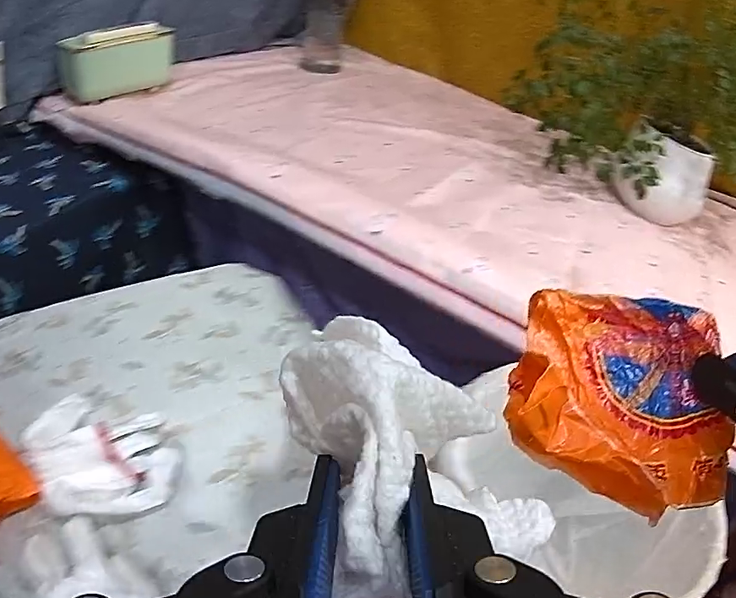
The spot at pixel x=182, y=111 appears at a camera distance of 31 in.
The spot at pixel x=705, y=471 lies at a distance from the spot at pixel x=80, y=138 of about 37 in.
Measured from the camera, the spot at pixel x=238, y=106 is 32 in away.
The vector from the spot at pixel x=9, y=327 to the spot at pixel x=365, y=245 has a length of 14 in.
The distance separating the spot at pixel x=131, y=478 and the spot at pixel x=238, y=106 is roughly 27 in.
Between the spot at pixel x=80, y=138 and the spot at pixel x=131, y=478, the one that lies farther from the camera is the spot at pixel x=80, y=138.
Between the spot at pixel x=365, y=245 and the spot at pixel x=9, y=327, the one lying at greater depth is the spot at pixel x=365, y=245.
